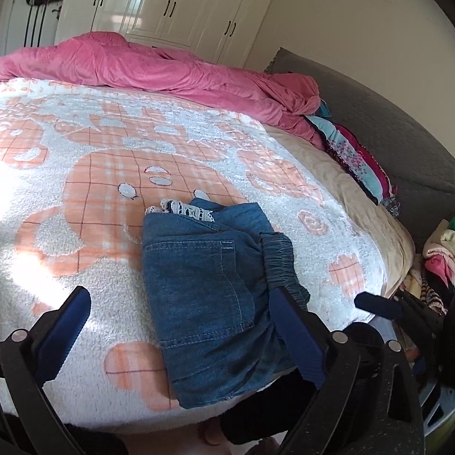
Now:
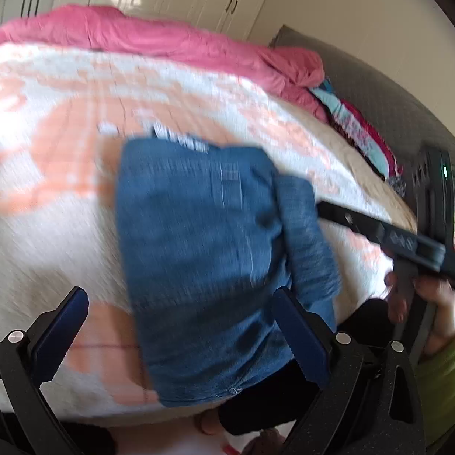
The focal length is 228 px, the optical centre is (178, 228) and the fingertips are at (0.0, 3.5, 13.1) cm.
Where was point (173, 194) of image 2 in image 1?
[185, 264]
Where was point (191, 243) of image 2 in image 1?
[199, 302]
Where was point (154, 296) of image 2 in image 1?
[176, 339]
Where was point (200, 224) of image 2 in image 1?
[205, 287]
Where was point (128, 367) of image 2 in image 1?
[158, 384]
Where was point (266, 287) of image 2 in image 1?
[253, 329]
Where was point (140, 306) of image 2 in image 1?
[167, 345]
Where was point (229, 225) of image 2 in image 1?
[225, 287]
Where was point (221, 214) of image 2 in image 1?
[220, 279]
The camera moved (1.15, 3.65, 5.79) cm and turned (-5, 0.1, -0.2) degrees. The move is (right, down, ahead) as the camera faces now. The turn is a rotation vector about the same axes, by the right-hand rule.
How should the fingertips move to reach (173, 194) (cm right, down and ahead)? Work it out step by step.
Match in image 1: (185, 264)
Lens distortion: small
Corrected for the turn = (185, 264) rotated by (5, -0.1, 0.2) degrees = (184, 244)
Disparity in y = 244 − 194 = 50 px
Pixels from centre = 244 − 228 = 16 px
Depth = (focal length × move down − pixels from centre × move ahead) / disparity = (228 × 3.65 − 16 × 5.79) / 50 = (832.2 − 92.64) / 50 = 739.56 / 50 = 14.8 cm
Right of the camera = (x − centre x) × depth / focal length = (173 − 178) × 14.8 / 228 = -0.3 cm
Down from the camera = (y − centre y) × depth / focal length = (194 − 228) × 14.8 / 228 = -2.2 cm
Offset = (right, down, depth) − fingertips = (-0.3, -2.2, 14.8) − (0.0, 3.5, 13.1) = (-0.3, -5.7, 1.7) cm
Would closing now pinch that exact spot? no
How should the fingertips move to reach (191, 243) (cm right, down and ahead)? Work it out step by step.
Match in image 1: (199, 302)
Lens distortion: too large to triangulate
Depth by eye ≈ 12.5 cm
Right of the camera = (x − centre x) × depth / focal length = (191 − 178) × 12.5 / 228 = 0.7 cm
Down from the camera = (y − centre y) × depth / focal length = (243 − 228) × 12.5 / 228 = 0.8 cm
Offset = (right, down, depth) − fingertips = (0.7, 0.8, 12.5) − (0.0, 3.5, 13.1) = (0.7, -2.7, -0.6) cm
Would closing now pinch that exact spot? no
